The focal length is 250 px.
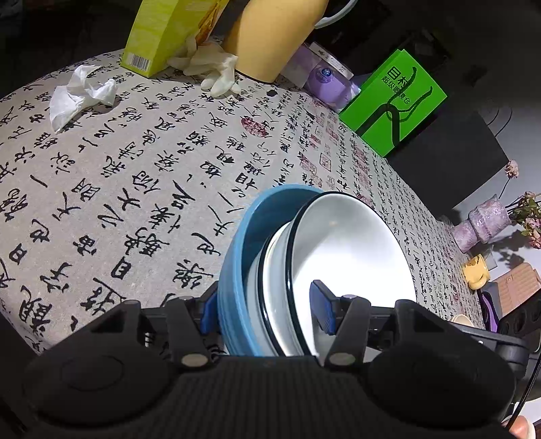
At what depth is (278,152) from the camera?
322 mm

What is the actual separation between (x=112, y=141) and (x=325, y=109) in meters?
0.537

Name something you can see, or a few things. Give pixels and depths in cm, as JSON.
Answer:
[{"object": "green box", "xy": [395, 101], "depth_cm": 54.0}, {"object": "yellow-green carton", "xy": [162, 30], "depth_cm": 20.9}, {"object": "yellow jug", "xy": [270, 34], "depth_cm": 36.3}, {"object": "blue bowl", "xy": [233, 270], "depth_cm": 10.8}, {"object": "calligraphy-print tablecloth", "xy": [135, 188], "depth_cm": 17.5}, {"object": "crumpled tissue", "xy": [78, 94], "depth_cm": 16.2}]

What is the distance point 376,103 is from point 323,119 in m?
0.182

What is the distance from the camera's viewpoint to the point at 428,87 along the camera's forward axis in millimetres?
486

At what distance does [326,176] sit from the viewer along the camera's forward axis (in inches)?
14.33

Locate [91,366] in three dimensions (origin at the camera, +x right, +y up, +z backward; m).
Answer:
(-0.046, -0.037, -0.046)

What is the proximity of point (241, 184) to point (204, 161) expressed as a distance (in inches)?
1.67

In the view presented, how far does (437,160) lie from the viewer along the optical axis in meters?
0.594

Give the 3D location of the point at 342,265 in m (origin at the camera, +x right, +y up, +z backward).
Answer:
(0.054, -0.030, -0.178)

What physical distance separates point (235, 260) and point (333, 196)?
7.5 centimetres

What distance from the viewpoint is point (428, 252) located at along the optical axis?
0.477 meters

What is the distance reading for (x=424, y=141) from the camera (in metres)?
0.585

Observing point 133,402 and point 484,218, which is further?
point 484,218

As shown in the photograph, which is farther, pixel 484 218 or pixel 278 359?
pixel 484 218

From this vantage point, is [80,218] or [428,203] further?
[428,203]

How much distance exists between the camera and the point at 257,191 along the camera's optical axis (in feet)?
0.822

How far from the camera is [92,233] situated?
138 millimetres
